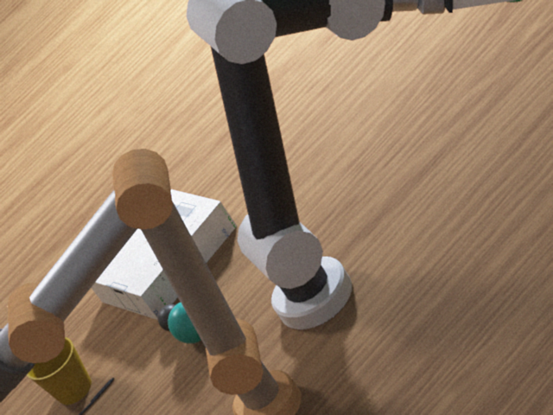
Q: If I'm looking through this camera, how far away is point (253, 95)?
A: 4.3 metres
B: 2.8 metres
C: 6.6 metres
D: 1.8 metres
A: B
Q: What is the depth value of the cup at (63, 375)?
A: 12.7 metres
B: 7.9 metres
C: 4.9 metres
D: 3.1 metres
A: D
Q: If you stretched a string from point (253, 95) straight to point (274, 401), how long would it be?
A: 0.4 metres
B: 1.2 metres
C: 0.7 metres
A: A
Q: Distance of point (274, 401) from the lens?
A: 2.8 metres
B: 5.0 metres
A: A
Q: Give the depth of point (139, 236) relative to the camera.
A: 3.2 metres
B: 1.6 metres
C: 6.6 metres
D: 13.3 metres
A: A
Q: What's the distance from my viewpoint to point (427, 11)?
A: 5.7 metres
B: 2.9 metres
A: B
